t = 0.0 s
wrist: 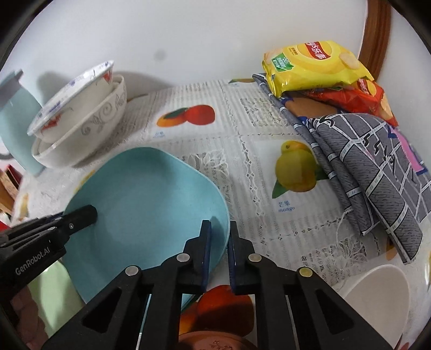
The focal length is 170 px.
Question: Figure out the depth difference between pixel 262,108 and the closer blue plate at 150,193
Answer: 7.4 cm

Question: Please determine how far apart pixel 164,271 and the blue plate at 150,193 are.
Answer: 10.2 cm

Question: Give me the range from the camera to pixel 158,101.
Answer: 25.2 cm

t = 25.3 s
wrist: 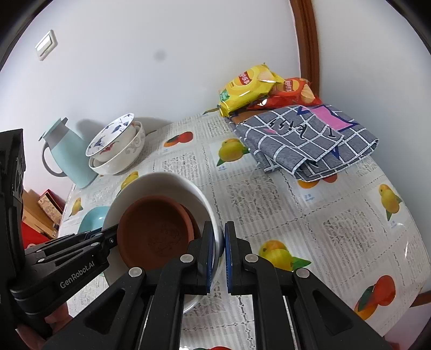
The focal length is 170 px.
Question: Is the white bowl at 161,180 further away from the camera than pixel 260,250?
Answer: no

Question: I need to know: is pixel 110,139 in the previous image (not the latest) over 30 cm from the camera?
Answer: no

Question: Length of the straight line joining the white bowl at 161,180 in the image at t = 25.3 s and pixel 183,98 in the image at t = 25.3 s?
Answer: 42.7 cm

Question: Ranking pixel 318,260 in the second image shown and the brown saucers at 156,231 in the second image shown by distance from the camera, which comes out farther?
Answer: pixel 318,260 in the second image shown

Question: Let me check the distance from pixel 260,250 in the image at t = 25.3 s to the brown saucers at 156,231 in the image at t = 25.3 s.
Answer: 14.3 cm

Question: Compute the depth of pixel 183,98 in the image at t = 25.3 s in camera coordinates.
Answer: 46.8 cm

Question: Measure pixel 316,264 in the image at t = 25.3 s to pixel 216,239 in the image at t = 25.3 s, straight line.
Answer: 17.1 cm

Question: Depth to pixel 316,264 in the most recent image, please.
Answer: 17.7 cm

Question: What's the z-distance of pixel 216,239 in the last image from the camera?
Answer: 9.9 cm

